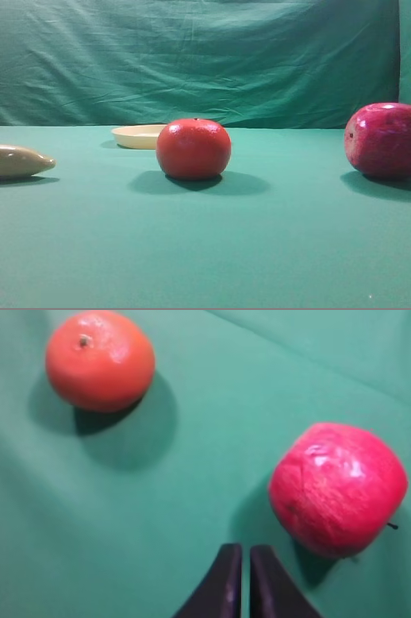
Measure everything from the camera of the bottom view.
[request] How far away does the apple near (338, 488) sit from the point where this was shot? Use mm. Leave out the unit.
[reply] 206
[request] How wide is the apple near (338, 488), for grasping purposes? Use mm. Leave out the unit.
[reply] 66
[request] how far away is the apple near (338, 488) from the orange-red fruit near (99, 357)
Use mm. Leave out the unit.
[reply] 182
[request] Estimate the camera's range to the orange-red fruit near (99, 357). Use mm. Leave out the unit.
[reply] 269
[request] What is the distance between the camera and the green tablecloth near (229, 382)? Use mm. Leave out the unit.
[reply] 316
